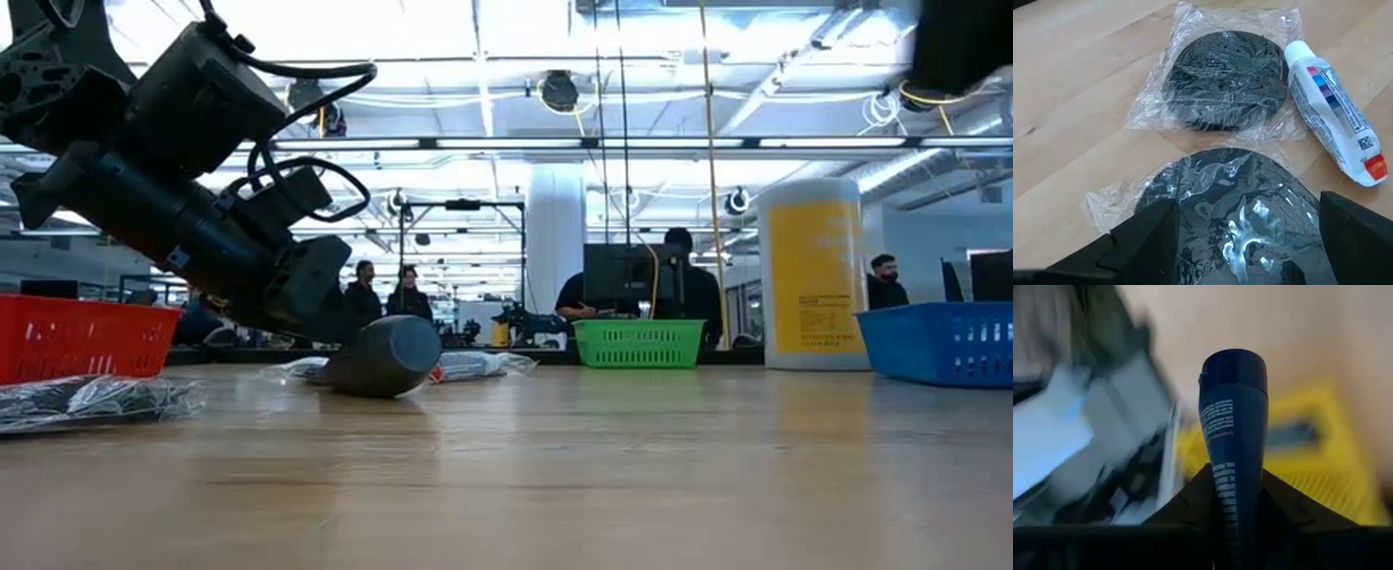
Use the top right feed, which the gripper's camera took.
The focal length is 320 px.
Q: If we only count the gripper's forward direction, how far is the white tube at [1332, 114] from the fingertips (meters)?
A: 0.043 m
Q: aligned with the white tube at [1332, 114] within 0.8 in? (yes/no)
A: no
